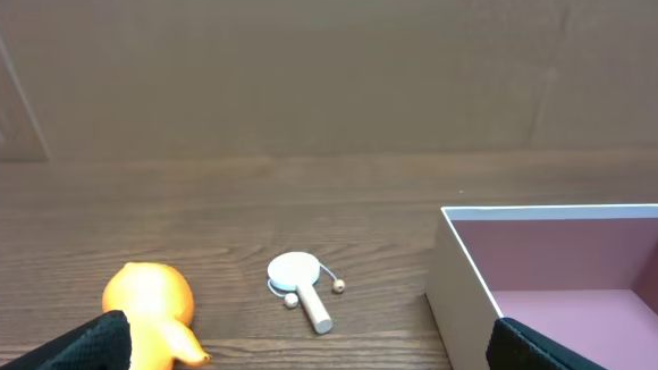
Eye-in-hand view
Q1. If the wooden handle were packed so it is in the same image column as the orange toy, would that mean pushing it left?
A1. yes

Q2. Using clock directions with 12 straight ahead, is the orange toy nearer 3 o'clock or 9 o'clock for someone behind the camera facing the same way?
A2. 9 o'clock

